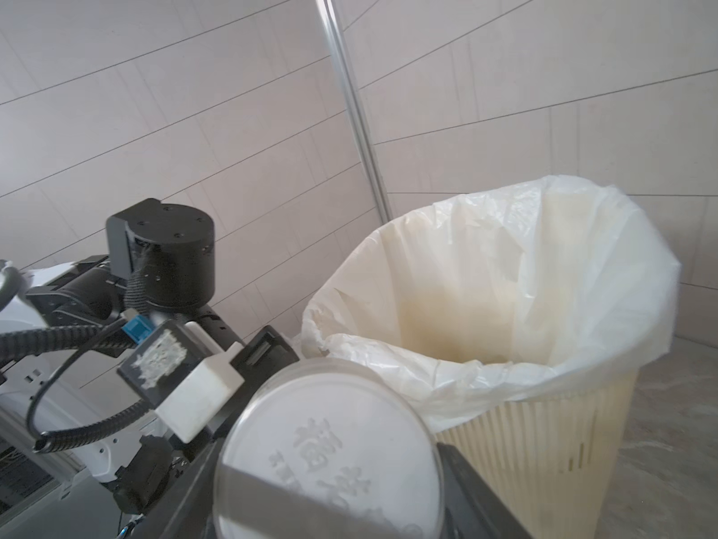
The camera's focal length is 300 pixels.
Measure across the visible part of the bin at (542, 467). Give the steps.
Physical size ≈ 27.0 cm
Edges: (394, 220), (629, 404)
Size in the image = √((629 − 394)² + (404 − 220)²) = 298 px
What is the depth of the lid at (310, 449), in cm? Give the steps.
Physical size ≈ 5.8 cm
Edges: (222, 449), (435, 449)
Size in the image = 435 − 222 = 213 px
Depth = focal length × physical size ÷ size in the image = 300 × 5.8 ÷ 213 = 8.2 cm
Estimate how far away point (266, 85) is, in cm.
71.8
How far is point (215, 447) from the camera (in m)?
0.088
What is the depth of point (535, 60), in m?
0.436
